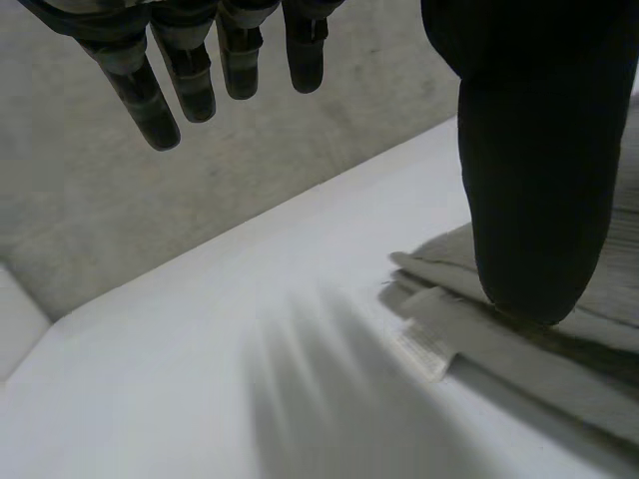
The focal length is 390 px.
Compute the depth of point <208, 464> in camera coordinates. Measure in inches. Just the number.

9.0

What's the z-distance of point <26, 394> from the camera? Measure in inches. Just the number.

16.7

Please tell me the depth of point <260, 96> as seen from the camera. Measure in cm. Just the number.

64.7

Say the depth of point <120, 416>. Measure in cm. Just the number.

30.8

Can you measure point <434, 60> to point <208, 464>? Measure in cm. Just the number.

72.1

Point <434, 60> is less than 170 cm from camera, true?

Yes.

